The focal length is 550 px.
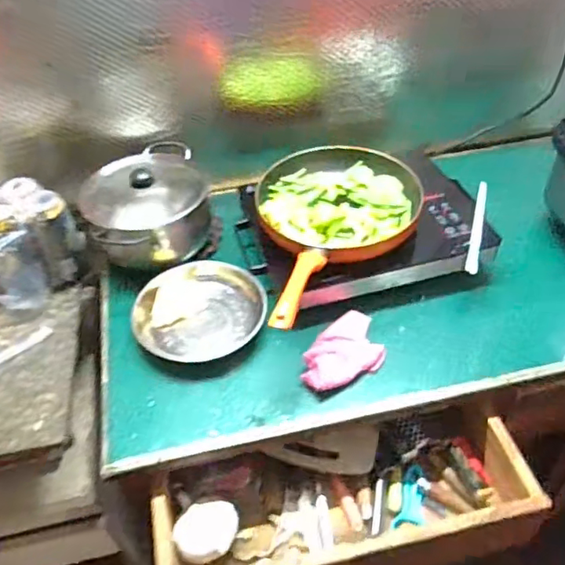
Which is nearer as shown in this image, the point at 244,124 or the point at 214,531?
the point at 214,531

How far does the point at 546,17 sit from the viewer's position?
109.9cm

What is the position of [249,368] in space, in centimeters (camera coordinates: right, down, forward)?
(-5.2, 13.3, 85.9)

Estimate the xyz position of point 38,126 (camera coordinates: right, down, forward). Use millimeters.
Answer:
(-498, -317, 1129)

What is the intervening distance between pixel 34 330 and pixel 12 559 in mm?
438

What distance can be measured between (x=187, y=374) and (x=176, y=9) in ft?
2.088

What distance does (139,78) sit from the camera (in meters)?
1.034

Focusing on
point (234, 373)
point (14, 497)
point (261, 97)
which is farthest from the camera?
point (261, 97)

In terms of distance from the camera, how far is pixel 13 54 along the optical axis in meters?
1.046

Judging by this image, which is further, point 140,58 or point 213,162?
point 213,162

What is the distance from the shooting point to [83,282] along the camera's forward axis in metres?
1.016

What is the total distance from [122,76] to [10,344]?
52.5 cm

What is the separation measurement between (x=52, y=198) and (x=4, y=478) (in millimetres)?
500

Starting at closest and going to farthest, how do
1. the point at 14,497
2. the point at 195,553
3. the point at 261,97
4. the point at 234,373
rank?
the point at 195,553
the point at 234,373
the point at 14,497
the point at 261,97

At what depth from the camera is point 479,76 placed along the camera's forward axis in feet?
3.843

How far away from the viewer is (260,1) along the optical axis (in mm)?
994

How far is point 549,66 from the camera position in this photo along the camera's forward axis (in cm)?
115.8

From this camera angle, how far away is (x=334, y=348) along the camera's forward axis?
32.73 inches

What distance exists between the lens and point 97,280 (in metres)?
1.023

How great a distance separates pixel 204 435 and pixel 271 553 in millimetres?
199

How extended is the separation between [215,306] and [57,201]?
1.061ft

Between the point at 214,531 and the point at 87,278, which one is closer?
the point at 214,531

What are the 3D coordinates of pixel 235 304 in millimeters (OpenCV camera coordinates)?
(-81, 38, 941)
